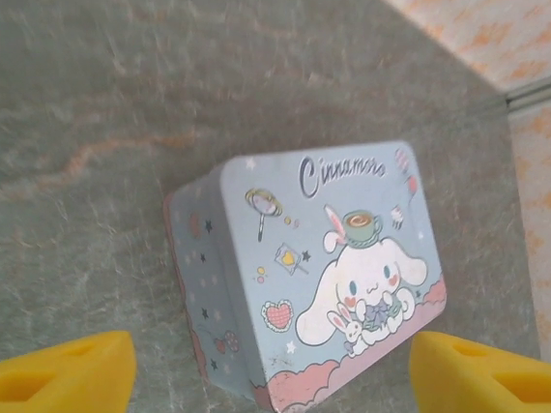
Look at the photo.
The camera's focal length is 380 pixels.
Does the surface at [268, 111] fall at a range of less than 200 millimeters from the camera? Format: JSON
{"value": false}
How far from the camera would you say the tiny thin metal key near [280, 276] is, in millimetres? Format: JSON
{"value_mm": null}
